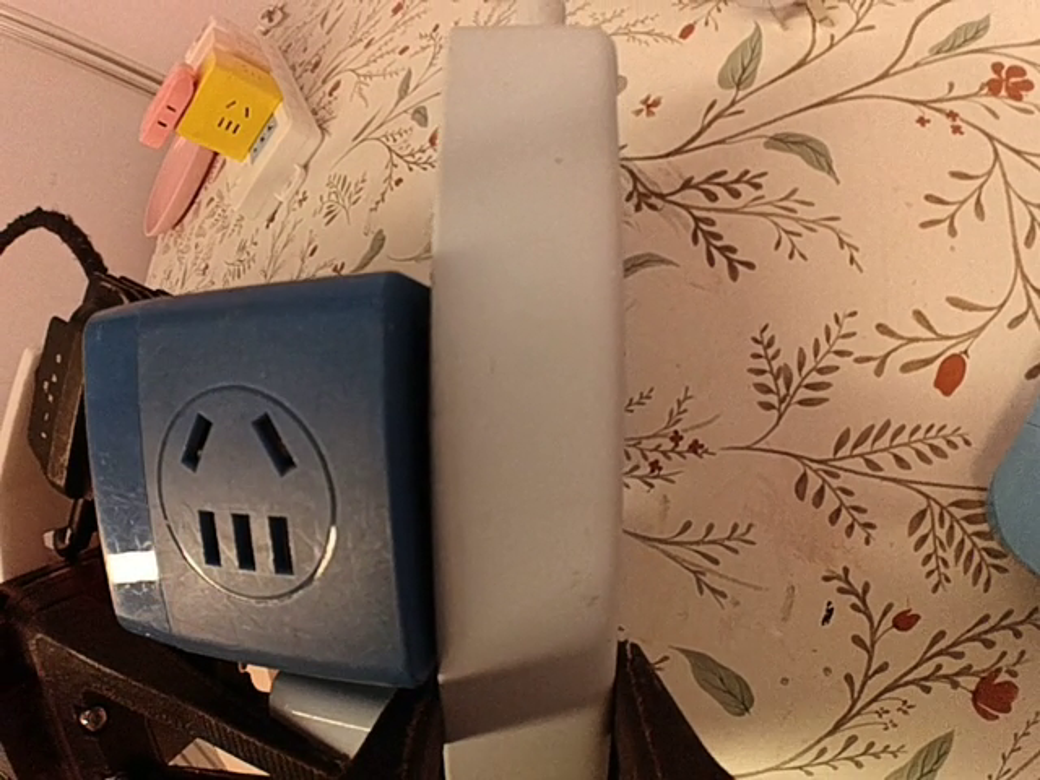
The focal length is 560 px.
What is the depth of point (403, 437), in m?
0.070
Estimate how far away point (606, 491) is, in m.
0.073
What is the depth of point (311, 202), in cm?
32.0
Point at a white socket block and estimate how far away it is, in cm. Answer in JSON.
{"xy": [528, 394], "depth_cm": 7.3}
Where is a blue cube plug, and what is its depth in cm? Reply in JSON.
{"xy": [257, 415], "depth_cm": 6.9}
